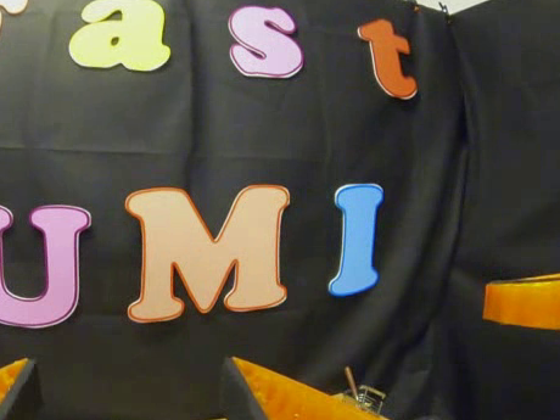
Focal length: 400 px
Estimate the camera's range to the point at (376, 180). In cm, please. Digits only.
97
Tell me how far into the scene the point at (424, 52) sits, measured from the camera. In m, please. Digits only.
1.09
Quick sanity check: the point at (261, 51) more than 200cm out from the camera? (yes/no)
No
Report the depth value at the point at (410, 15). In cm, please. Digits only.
113
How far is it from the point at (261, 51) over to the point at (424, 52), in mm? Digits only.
564
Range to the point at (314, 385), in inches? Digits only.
35
